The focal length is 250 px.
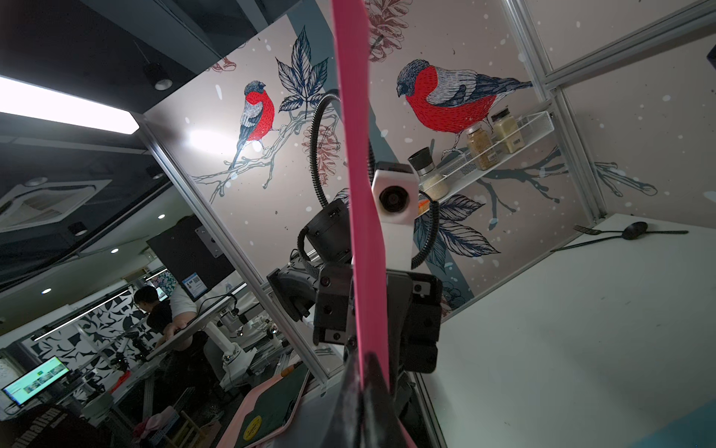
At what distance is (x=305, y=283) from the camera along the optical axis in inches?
16.36

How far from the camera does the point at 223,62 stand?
0.68m

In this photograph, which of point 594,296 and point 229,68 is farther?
point 229,68

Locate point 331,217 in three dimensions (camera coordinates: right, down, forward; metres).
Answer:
(-0.029, -0.004, 0.266)

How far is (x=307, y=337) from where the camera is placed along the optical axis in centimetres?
82.2

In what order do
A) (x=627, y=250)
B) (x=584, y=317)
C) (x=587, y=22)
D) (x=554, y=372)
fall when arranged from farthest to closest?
1. (x=627, y=250)
2. (x=587, y=22)
3. (x=584, y=317)
4. (x=554, y=372)

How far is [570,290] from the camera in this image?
2.001 ft

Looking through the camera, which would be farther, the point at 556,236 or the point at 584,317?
the point at 556,236

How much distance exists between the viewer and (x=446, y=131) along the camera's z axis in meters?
0.75

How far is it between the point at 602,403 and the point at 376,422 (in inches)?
22.23

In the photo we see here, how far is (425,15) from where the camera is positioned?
691mm

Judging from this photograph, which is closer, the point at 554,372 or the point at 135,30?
the point at 554,372

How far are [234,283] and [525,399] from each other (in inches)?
35.39

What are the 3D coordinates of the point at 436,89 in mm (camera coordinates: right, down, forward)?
(222, -354, 728)

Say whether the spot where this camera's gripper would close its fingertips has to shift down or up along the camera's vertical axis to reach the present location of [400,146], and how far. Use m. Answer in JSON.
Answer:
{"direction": "up", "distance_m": 0.258}

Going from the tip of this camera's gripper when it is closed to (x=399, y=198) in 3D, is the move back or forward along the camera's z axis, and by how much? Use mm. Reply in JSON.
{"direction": "forward", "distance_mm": 80}

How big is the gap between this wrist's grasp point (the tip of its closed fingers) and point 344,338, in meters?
0.12

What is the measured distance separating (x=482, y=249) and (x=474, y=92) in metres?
0.45

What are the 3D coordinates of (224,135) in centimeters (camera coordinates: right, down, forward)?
(-38.0, -22.6, 70.8)

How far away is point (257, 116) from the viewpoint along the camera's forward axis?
708mm

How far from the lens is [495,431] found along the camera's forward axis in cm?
45.5

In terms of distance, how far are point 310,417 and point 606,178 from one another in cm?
108.8

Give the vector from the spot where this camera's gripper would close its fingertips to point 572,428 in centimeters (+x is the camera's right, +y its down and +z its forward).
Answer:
(33.4, 25.7, 30.5)

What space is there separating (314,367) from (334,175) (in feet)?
1.91

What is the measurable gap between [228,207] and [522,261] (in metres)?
0.94

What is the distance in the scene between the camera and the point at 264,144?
28.44 inches

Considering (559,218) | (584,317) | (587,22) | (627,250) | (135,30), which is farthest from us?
(135,30)
